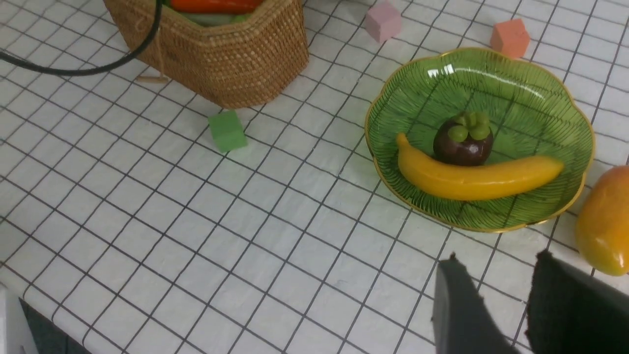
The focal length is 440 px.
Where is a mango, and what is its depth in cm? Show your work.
Pixel: (601, 225)
Endpoints: (601, 175), (601, 272)
Size in the image = 272 - 175 = 97 px
Real size ≈ 10.1 cm
Distance = focal length · real size / size in the image = 440 · 10.1 / 97 = 45.8 cm
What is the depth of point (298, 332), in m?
0.453
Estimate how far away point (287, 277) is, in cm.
48.2
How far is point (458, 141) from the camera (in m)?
0.484
